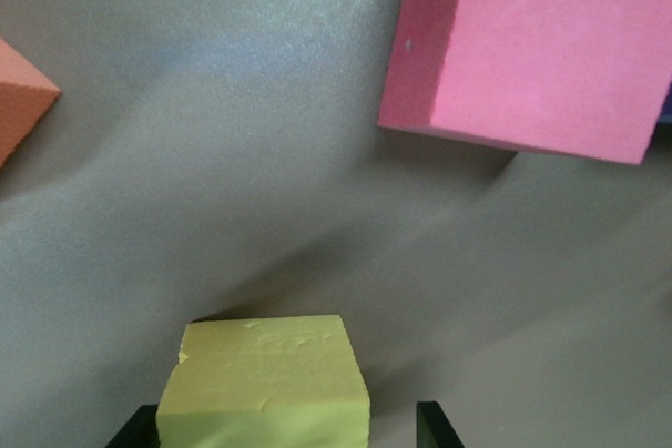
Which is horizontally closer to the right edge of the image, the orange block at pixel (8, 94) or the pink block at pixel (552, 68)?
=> The pink block.
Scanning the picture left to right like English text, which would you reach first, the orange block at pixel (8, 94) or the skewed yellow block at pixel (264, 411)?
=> The orange block.
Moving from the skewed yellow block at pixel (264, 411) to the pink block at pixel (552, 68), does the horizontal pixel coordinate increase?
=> Yes.
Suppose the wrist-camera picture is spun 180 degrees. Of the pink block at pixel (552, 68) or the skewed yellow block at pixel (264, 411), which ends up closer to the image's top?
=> The skewed yellow block.
